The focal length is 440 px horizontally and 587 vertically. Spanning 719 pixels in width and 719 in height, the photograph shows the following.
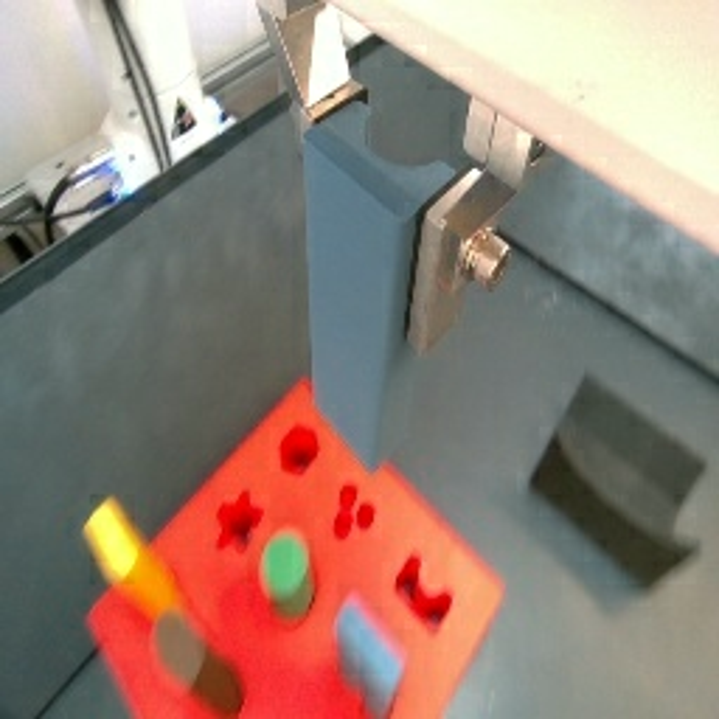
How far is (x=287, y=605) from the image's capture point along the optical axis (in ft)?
1.009

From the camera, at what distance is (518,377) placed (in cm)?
49.8

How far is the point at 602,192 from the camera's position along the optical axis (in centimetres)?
53.9

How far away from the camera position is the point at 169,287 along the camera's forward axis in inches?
15.64

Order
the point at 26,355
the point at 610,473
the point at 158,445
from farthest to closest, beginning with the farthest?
the point at 610,473 > the point at 158,445 > the point at 26,355

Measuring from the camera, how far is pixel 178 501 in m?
0.407

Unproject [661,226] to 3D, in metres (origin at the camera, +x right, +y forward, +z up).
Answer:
(0.363, 0.509, 0.120)

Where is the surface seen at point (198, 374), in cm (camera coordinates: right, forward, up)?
(-14.3, 41.2, -0.9)

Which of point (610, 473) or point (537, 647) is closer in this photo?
point (537, 647)

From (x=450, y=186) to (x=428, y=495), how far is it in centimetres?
34.7

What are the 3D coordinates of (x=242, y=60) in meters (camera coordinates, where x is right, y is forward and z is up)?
(-0.216, 0.875, 0.455)

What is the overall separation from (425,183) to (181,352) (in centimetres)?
33.8

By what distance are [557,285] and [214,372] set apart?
43.0cm

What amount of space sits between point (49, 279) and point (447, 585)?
363 millimetres

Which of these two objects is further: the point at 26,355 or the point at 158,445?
the point at 158,445

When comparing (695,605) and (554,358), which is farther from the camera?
(554,358)

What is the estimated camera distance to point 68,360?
35.4 centimetres

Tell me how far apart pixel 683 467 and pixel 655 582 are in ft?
0.311

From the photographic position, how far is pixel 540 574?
39.6cm

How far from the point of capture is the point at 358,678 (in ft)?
0.862

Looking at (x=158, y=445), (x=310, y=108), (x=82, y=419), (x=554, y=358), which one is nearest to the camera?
(x=310, y=108)

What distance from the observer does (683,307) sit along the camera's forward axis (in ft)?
1.637

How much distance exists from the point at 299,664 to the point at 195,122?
19.01 inches
